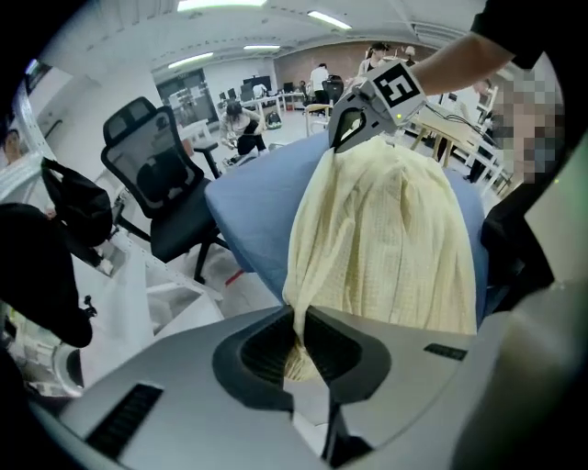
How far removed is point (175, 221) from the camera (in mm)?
608

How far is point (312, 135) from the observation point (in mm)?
464

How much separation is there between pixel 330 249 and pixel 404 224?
0.136m

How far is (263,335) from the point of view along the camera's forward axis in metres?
0.070

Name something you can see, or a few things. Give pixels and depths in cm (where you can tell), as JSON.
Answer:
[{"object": "black office chair", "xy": [155, 183]}, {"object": "blue table", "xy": [254, 220], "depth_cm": 23.7}, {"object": "pants", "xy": [394, 240], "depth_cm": 16.4}]

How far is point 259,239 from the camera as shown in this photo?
21.4 centimetres

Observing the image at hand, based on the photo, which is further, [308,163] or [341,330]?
[308,163]

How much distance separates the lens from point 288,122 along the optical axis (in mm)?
3116

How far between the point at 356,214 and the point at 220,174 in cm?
84.1

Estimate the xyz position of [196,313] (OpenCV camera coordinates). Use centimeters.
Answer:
(-52.6, 39.9, 58.6)

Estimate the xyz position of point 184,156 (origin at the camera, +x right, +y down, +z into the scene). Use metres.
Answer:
(-0.719, -0.527, 0.673)

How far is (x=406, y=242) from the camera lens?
0.528 feet

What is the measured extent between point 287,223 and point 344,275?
0.125 m

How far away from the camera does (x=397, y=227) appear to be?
174 millimetres

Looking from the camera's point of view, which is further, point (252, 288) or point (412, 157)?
point (252, 288)

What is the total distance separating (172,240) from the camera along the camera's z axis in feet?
1.751

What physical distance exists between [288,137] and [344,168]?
2.856 meters

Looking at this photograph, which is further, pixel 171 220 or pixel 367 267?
pixel 171 220
